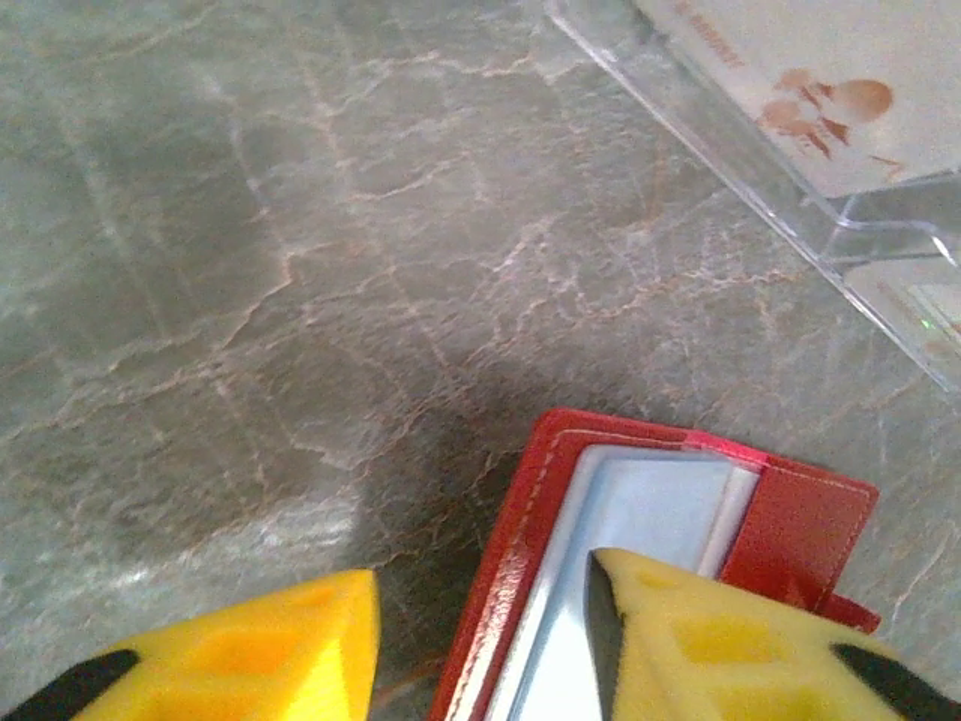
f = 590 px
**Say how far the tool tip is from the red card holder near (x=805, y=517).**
It measures 128 millimetres.

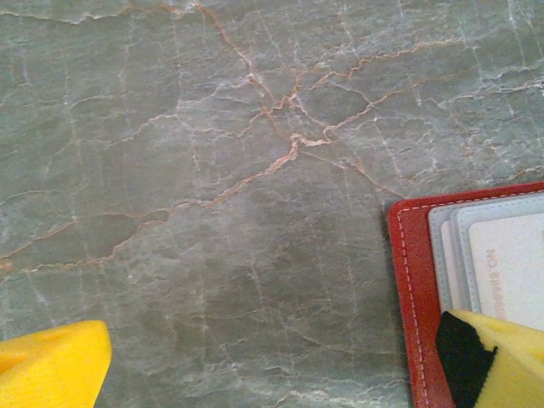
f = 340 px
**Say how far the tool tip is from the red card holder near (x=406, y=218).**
It measures 60 millimetres.

